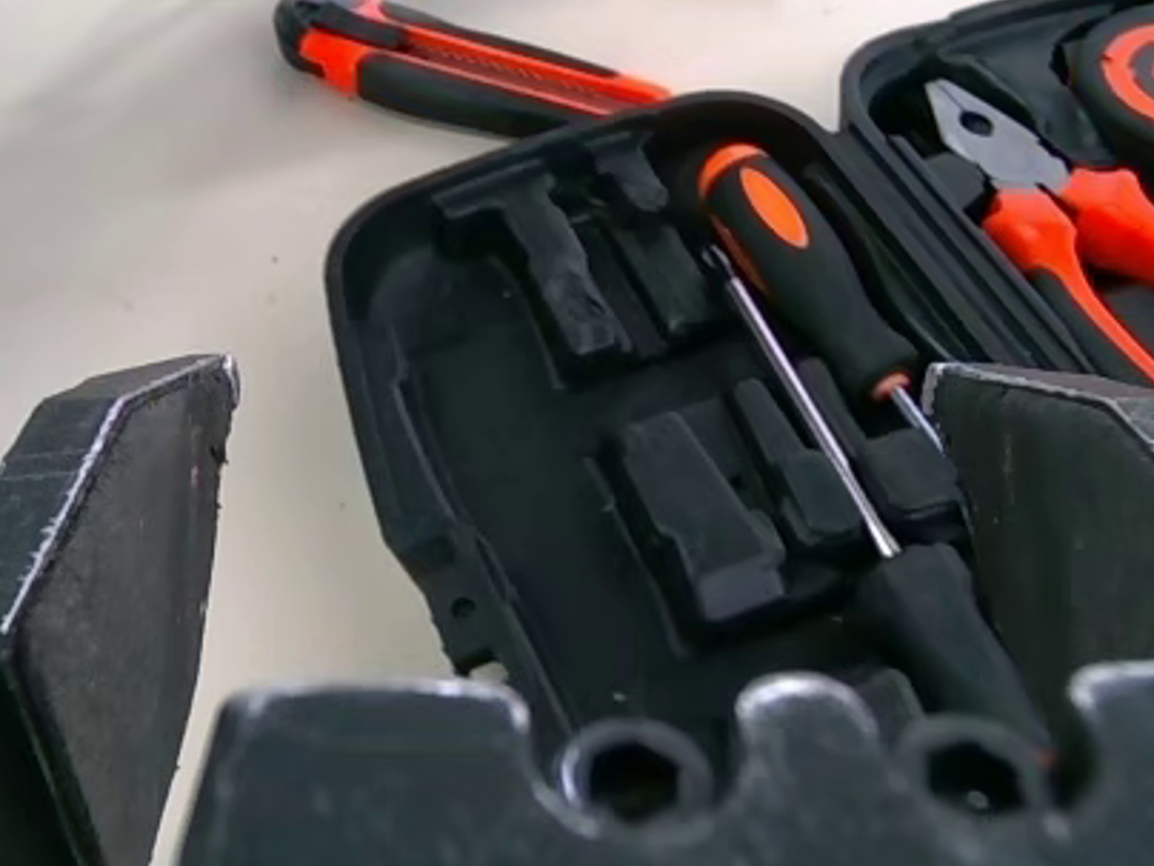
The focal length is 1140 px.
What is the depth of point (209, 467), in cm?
9.7
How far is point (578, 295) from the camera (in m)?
0.279
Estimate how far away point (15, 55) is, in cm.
39.6
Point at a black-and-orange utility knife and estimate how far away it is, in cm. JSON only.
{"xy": [398, 58], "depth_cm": 35.5}
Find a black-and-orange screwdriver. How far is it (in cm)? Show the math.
Pixel: (772, 230)
Edge pixels: (792, 325), (857, 273)
Span in pixels = √((857 - 792)² + (325 - 273)²) = 83 px
Physical span ≈ 2.0 cm
Distance from the camera = focal length · physical span / span in pixels = 1140 · 2.0 / 83 = 27.5 cm
